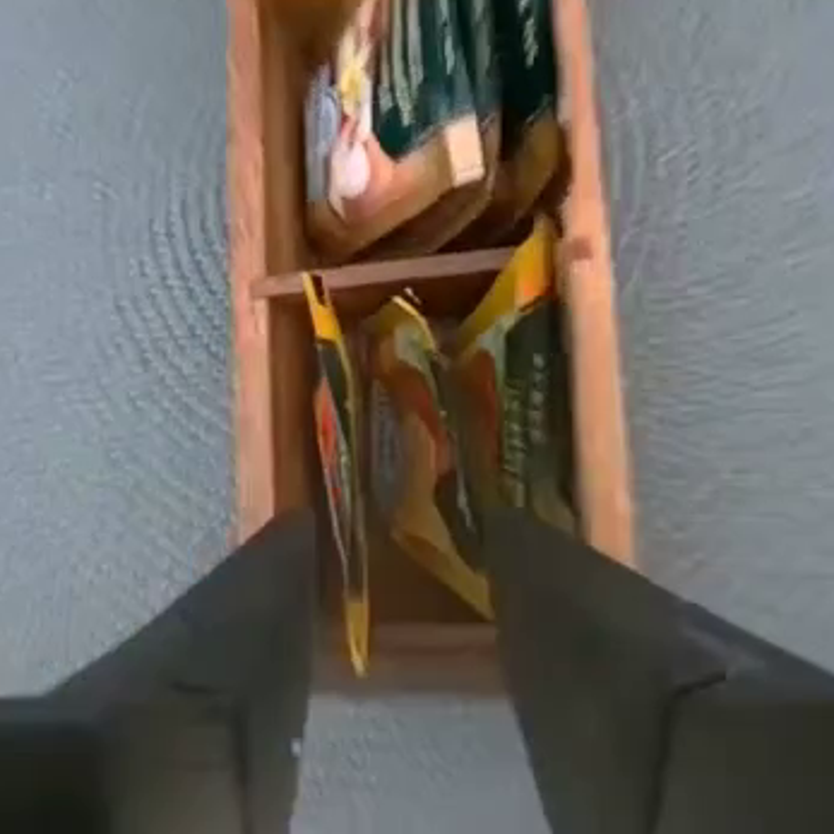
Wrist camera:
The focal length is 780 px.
**Question:** Say how the jaws should travel, in their own frame, to arrive at the wooden tray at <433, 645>. Answer in a sentence.
**Answer:** From the current fingertip position, the wooden tray is reached by moving 0.8cm to the right, 3.6cm down and 2.3cm forward.

**Question:** find the forward offset of the packet at <433, 522> from the fingertips along the gripper's axis
Answer in a sentence.
**Answer:** The forward distance from the fingertips along the approach axis to the packet at <433, 522> is 4.3cm.

**Question:** Is the gripper lined up with the packet at <433, 522> to within 5cm?
**Answer:** yes

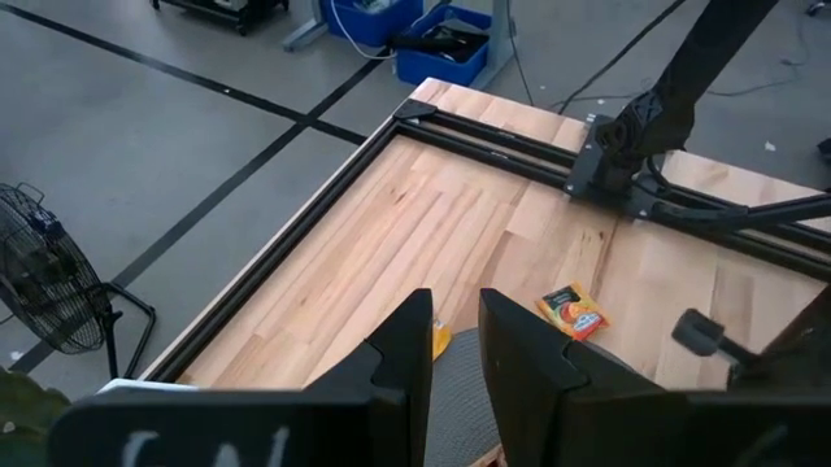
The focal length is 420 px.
**Question:** Say how the jaws should travel, in their own frame, to arrive at the green cactus. Answer in a sentence.
**Answer:** From the current fingertip position, the green cactus is reached by moving 20.9cm to the left, 10.0cm down and 7.5cm forward.

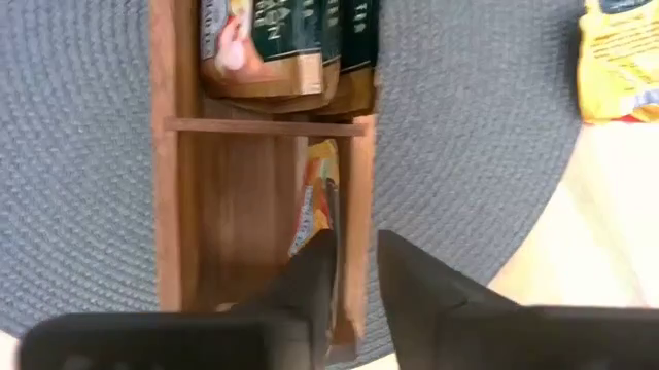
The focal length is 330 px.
**Question:** Say how the jaws should travel, in their own frame, to arrive at the wooden tray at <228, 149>. Answer in a sentence.
**Answer:** From the current fingertip position, the wooden tray is reached by moving 5.7cm to the left, 1.7cm up and 5.6cm forward.

